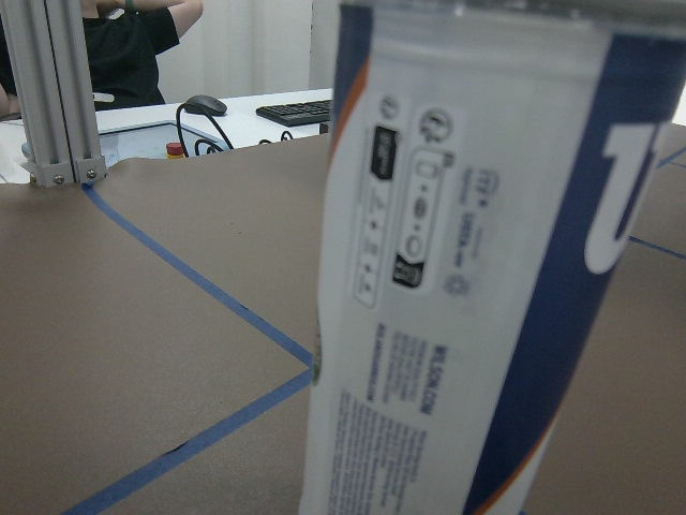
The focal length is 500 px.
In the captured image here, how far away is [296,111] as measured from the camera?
4.191 ft

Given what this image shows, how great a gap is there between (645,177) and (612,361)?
295mm

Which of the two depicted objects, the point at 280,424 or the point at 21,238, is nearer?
the point at 280,424

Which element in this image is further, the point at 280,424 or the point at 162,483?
the point at 280,424

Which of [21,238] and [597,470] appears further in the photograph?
[21,238]

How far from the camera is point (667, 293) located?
0.434 m

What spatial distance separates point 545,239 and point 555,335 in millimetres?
24

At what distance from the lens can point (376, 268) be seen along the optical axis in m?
0.106

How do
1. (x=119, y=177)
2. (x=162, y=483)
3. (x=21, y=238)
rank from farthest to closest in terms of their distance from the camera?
1. (x=119, y=177)
2. (x=21, y=238)
3. (x=162, y=483)

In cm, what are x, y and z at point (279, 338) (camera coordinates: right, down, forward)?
(-4.3, 5.3, 33.3)

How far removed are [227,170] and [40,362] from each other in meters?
0.358

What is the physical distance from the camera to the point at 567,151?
0.084 metres

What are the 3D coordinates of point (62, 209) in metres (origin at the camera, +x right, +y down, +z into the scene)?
(-0.267, -0.047, 0.473)

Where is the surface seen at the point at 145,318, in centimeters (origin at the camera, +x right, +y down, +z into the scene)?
(-13.6, 4.0, 34.1)

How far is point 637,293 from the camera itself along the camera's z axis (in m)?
0.430

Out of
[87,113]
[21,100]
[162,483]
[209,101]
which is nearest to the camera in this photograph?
[162,483]

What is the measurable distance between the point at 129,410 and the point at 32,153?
348 mm

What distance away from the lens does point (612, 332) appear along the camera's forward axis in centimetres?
37.4

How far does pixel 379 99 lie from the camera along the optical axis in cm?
9.3

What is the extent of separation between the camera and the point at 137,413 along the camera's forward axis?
26.8cm

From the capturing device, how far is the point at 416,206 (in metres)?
0.096

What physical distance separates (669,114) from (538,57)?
0.030 metres

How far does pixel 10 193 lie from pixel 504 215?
1.771ft
